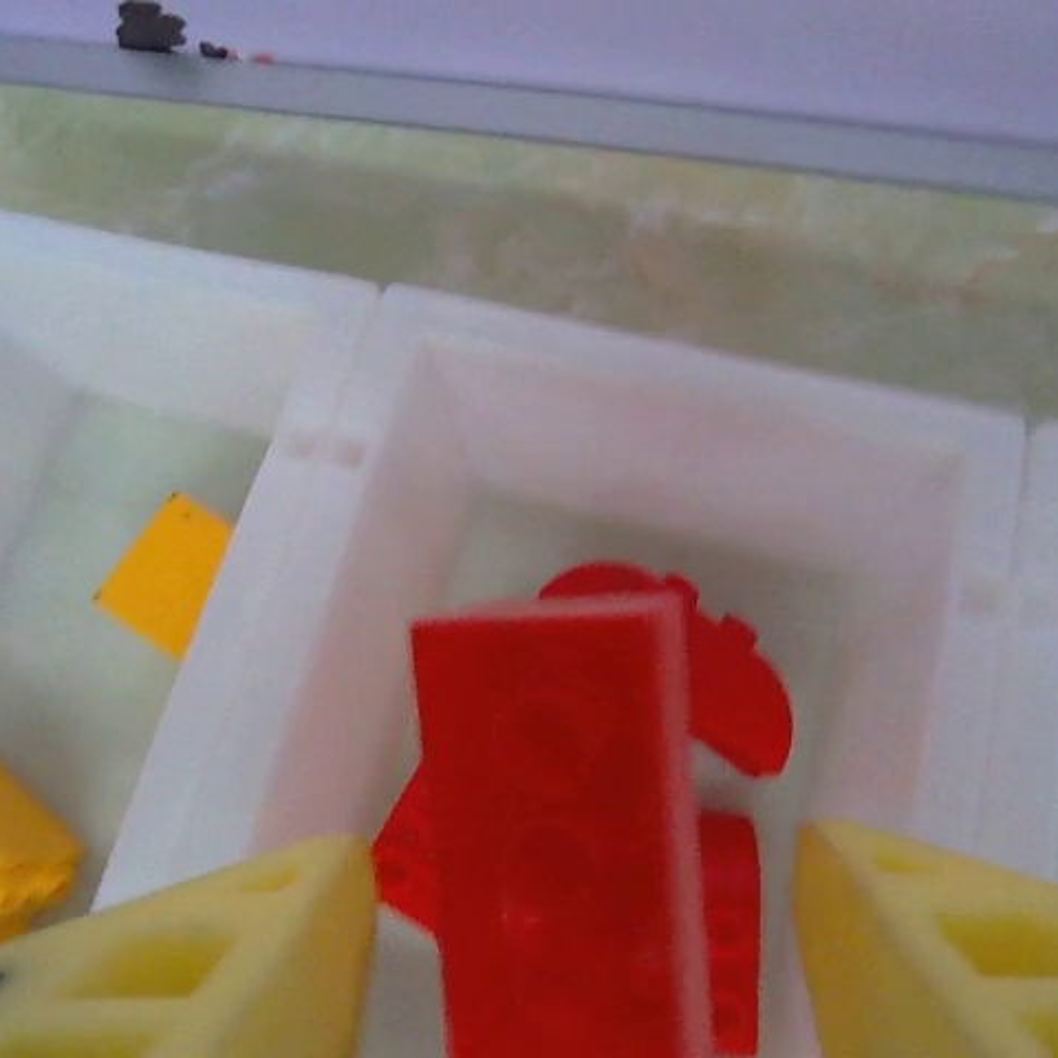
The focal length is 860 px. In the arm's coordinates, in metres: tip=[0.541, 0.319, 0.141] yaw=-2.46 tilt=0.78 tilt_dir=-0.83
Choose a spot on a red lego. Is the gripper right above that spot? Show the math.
Red lego: pixel (560, 816)
Spot straight below the gripper: (582, 866)
Error right in the picture ~ 0.000 m
Error up in the picture ~ 0.005 m
Picture right, in the arm's axes = (cos(yaw), sin(yaw)) = (cos(-2.46), sin(-2.46)) = (-0.777, -0.630)
Picture up, in the arm's axes = (-sin(yaw), cos(yaw)) = (0.630, -0.777)
Move = error right * picture right + error up * picture up = 0.000 * (-0.777, -0.630) + 0.005 * (0.630, -0.777) = (0.003, -0.004) m
Goal = tip + move = (0.541, 0.319) + (0.003, -0.004) = (0.544, 0.315) m
Length of the move = sqrt(0.003**2 + (-0.004)**2) = 0.005 m
Lined up (within 0.02 m)? 0.005 < 0.02, so yes
